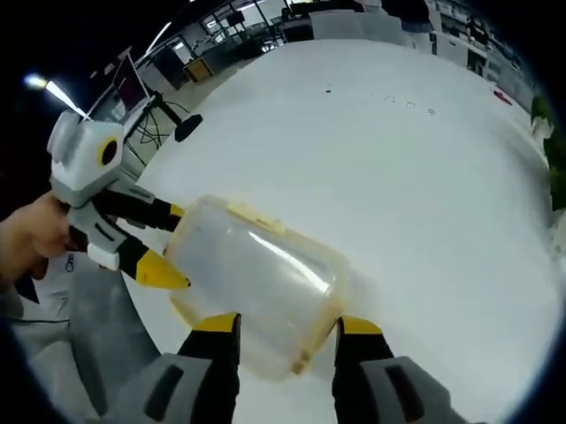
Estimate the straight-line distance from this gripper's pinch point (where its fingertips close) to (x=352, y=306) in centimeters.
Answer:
7.3

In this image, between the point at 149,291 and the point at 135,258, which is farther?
the point at 149,291

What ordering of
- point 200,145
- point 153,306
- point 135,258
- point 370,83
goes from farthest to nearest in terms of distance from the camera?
1. point 200,145
2. point 370,83
3. point 153,306
4. point 135,258

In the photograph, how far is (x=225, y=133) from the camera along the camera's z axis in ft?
1.166

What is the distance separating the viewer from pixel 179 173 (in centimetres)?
36.5

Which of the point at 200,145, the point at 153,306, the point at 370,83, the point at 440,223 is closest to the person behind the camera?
the point at 440,223

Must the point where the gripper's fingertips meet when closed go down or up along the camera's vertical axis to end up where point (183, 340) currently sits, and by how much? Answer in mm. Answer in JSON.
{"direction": "down", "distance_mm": 117}

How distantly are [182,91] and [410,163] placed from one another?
18.818 feet

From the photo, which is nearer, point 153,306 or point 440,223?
point 440,223

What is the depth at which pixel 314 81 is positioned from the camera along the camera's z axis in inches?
13.34

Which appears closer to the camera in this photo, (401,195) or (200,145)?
(401,195)

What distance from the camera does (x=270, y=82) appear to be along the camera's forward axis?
0.403 m

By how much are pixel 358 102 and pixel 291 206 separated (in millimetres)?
241

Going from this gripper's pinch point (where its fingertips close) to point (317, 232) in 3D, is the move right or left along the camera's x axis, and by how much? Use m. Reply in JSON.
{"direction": "right", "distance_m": 0.027}

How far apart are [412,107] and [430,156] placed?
0.422ft

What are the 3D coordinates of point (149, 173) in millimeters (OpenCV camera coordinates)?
(-413, -161, 449)

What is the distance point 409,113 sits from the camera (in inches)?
8.82

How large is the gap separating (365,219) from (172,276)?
0.655 ft

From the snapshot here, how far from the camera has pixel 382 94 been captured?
0.847 feet

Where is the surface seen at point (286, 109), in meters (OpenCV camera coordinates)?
(0.006, -0.229, 0.317)

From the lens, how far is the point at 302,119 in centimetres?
29.0

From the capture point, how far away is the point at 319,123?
10.78 inches

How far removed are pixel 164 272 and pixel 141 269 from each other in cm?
2.1

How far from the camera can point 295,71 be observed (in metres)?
0.392

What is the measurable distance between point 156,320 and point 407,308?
1.217ft

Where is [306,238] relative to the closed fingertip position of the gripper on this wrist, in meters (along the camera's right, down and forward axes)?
(0.014, -0.041, 0.081)

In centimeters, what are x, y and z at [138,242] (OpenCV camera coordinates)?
(-12.4, 1.4, 12.3)
